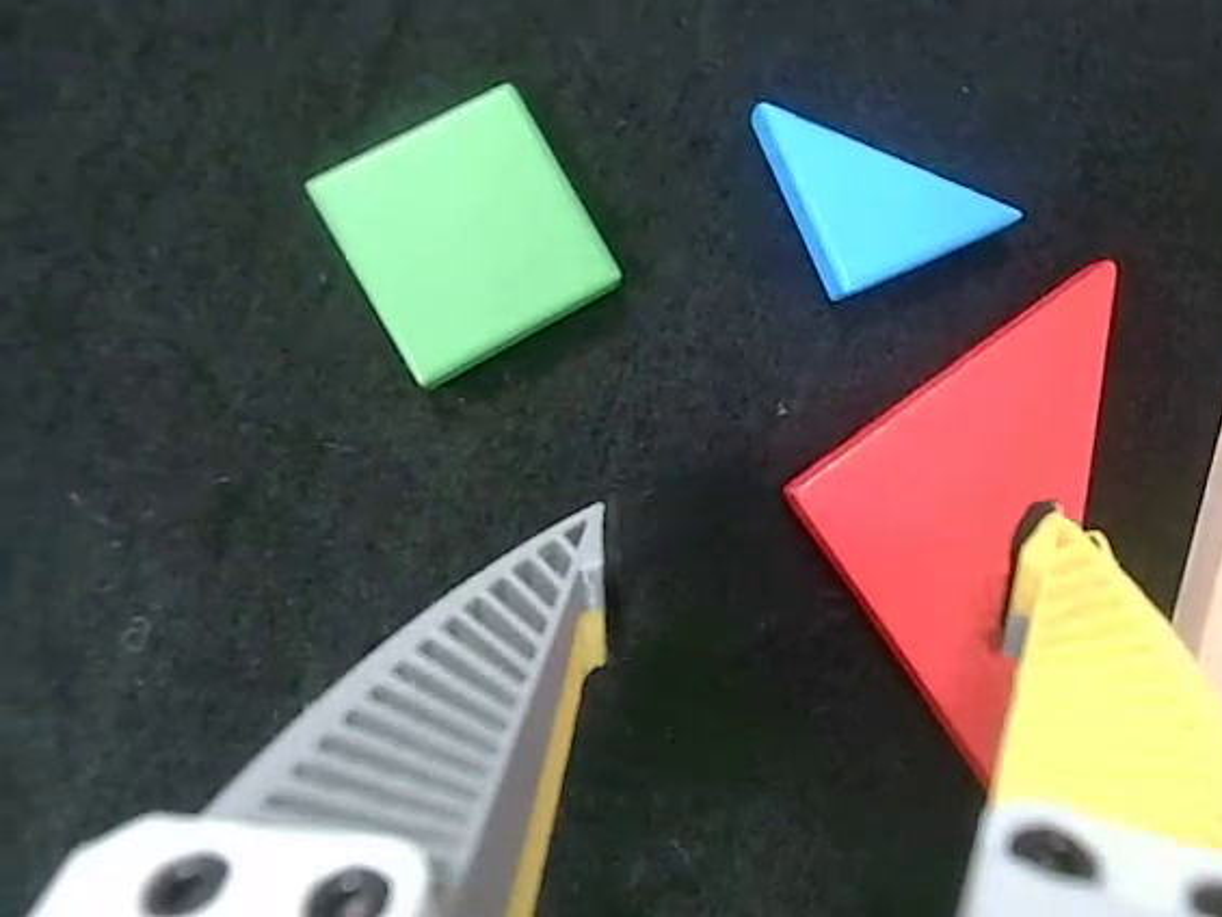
the green square located at (x=461, y=232) width, estimated - 34 mm
the blue triangle located at (x=883, y=208) range from camera - 159 mm
